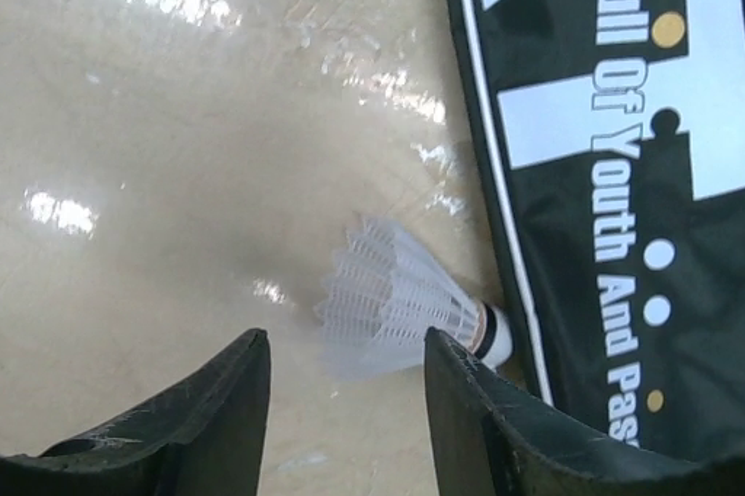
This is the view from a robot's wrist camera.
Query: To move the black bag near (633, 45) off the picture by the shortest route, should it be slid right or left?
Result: right
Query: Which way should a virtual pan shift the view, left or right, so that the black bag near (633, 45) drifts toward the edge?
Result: left
